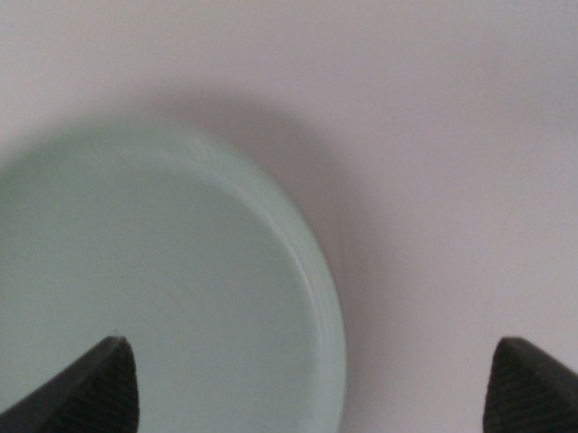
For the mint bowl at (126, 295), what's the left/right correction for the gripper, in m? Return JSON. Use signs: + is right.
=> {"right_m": -0.074}
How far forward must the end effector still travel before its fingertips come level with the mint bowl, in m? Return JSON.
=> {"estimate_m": 0.128}
